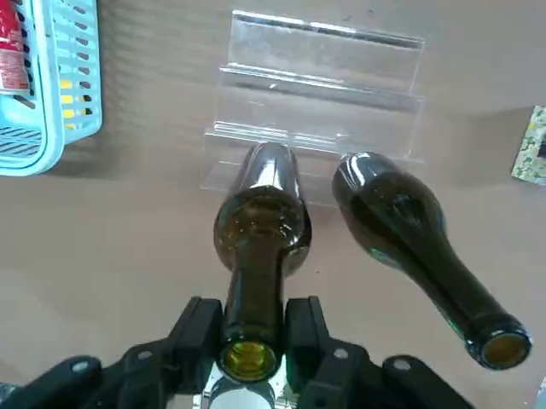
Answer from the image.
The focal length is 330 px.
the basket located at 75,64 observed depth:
0.454 meters
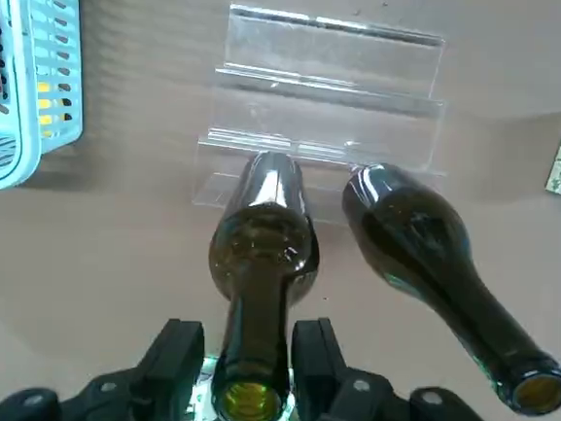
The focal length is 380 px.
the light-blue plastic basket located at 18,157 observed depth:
0.398 meters
